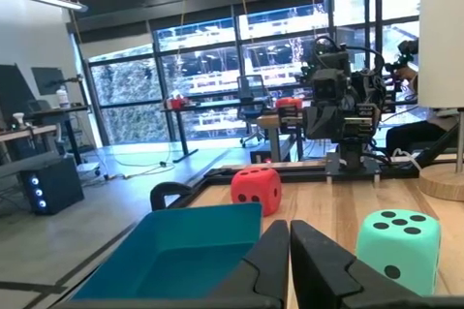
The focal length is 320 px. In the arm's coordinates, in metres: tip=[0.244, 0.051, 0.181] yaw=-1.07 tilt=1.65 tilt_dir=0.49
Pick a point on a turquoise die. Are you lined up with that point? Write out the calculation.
Turquoise die: at (396, 248)
Spot straight below the gripper: below the image
Gap right in the image ≈ 0.117 m
Gap up in the image ≈ 0.198 m
Image right, in the arm's axes = (cos(yaw), sin(yaw)) = (cos(-1.07), sin(-1.07)) = (0.480, -0.877)
Image up, in the arm's axes = (-sin(yaw), cos(yaw)) = (0.877, 0.480)
Move = gap right · image right + gap up · image up = 0.117 · (0.480, -0.877) + 0.198 · (0.877, 0.480) = (0.230, -0.008) m
Goal = tip + move = (0.244, 0.051) + (0.230, -0.008) = (0.474, 0.043) m
Distance to move = √(0.230² + (-0.008)²) = 0.230 m
Lined up (within 0.02 m)? 0.230 ≥ 0.02, so no
